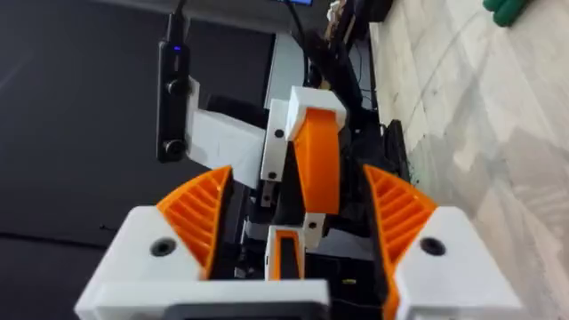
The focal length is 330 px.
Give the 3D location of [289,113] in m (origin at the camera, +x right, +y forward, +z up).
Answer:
(0.001, 0.260, 0.034)

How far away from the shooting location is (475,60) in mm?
332

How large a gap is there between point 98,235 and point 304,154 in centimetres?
243.4

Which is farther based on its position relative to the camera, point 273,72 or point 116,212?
point 273,72

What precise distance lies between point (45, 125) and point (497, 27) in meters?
3.019

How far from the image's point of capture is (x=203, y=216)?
0.454ft

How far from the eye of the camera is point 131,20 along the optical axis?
3.062 meters

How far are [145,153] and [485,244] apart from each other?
8.369 feet

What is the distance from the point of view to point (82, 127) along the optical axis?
2.527 metres

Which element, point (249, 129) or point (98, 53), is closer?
point (249, 129)

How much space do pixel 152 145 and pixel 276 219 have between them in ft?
8.063

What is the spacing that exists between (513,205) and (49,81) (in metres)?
3.306

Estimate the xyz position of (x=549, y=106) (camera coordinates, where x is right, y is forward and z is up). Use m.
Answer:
(0.190, 0.236, 0.036)

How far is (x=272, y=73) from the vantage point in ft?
10.311

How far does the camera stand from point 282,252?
0.280m

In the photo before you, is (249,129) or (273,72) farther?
(273,72)

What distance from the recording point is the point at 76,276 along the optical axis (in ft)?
6.792

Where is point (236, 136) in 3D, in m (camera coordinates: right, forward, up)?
(-0.050, 0.311, 0.018)

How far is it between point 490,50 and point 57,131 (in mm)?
2942

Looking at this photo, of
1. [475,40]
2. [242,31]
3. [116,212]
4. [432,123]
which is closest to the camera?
[475,40]

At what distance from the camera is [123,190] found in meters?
2.346

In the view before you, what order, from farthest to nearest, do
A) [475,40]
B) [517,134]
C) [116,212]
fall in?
[116,212] > [475,40] > [517,134]

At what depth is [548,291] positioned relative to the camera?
214 mm
